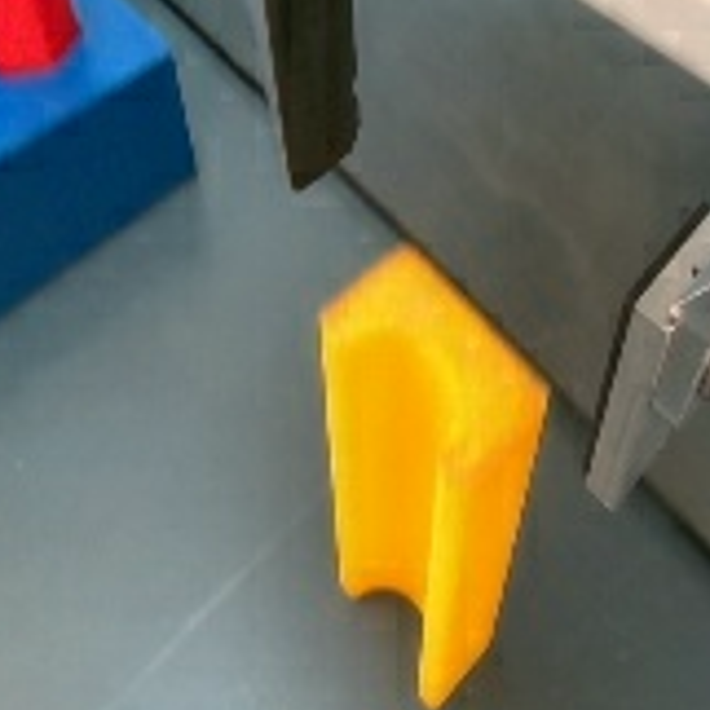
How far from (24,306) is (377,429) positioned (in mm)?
195

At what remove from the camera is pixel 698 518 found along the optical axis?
0.230 m

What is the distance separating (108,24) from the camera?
0.317 meters

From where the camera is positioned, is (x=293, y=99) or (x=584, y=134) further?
(x=584, y=134)

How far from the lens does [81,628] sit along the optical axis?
9.14 inches

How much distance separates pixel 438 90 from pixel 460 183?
0.108ft

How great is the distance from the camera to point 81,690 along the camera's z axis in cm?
22.2

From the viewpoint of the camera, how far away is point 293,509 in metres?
0.251

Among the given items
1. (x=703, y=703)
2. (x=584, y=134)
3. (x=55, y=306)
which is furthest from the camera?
(x=55, y=306)

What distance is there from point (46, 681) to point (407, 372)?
0.148 metres

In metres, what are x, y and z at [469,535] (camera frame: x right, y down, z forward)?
(0.026, 0.031, 0.154)

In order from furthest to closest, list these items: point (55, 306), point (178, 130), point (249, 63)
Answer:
1. point (249, 63)
2. point (178, 130)
3. point (55, 306)

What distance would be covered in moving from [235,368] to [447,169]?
0.109m

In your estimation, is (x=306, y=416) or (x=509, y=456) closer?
(x=509, y=456)

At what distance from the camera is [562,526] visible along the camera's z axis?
0.242 meters

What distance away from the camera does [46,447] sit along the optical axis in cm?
26.9

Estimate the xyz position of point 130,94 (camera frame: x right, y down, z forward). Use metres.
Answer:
(-0.093, -0.081, 0.301)

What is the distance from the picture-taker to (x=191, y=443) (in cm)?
26.7

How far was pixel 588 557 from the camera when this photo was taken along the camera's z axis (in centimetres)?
23.6

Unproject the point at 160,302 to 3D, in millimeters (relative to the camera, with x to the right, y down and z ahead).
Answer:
(-82, -16, 304)

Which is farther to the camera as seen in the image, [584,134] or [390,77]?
[390,77]

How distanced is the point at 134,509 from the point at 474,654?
0.420 ft

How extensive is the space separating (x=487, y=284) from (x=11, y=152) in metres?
0.188
